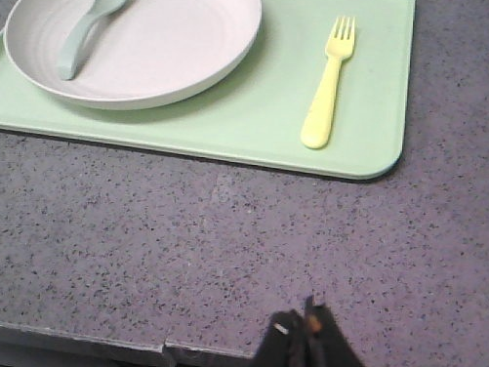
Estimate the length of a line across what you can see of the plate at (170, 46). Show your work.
Real size ~ 19.8 cm
Opposite edges: (6, 51), (247, 51)
Size in the image = 247 - 6 = 241 px
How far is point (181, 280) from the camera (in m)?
0.32
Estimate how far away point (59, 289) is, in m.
0.32
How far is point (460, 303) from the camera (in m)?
0.31
